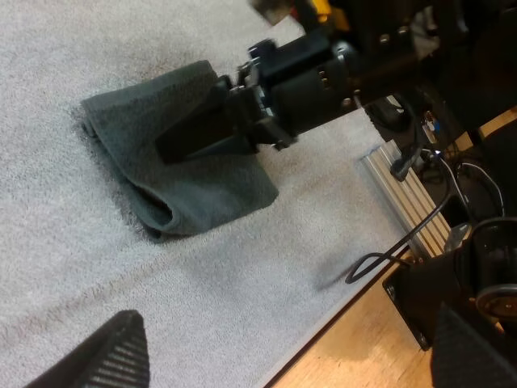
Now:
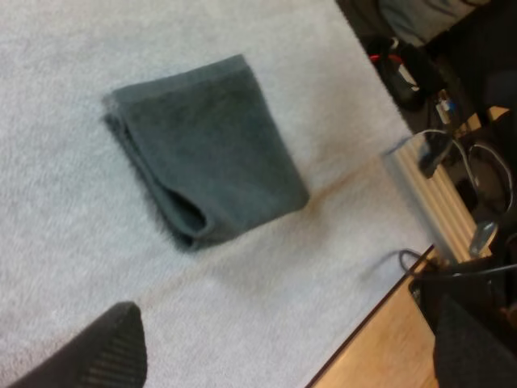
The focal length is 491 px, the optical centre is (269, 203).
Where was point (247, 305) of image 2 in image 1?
[218, 294]
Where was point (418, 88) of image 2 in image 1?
[402, 110]
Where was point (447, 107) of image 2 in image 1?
[433, 128]
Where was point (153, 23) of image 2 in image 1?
[131, 39]
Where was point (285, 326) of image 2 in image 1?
[256, 315]
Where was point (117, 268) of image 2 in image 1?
[91, 255]
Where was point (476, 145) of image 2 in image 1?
[464, 163]
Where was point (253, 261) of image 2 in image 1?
[225, 254]
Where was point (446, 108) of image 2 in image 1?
[432, 128]
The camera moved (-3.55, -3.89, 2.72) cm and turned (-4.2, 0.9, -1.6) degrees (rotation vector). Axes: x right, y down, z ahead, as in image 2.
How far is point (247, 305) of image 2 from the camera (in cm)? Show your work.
Same point in image 1: (218, 294)
Lens distortion: small
Without the rotation = (218, 294) rotated by (4.2, -0.9, 1.6) degrees = (209, 256)
Disparity in y = 256 - 305 = -49 px
Pixels from centre = 256 - 203 = 53 px
Depth = (focal length * move down - pixels from centre * move ahead) / disparity = (491 * (-3.89) - 53 * 2.72) / (-49) = (-1909.99 - 144.16) / (-49) = -2054.15 / (-49) = 41.9 cm
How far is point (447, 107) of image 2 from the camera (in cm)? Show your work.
Same point in image 1: (433, 128)
Lens distortion: small
Without the rotation = (433, 128) rotated by (4.2, -0.9, 1.6) degrees = (429, 96)
Disparity in x = 429 - 447 = -18 px
Pixels from centre = 429 - 269 = 160 px
Depth = (focal length * move right - pixels from centre * move ahead) / disparity = (491 * (-3.55) - 160 * 2.72) / (-18) = (-1743.05 - 435.2) / (-18) = -2178.25 / (-18) = 121.0 cm
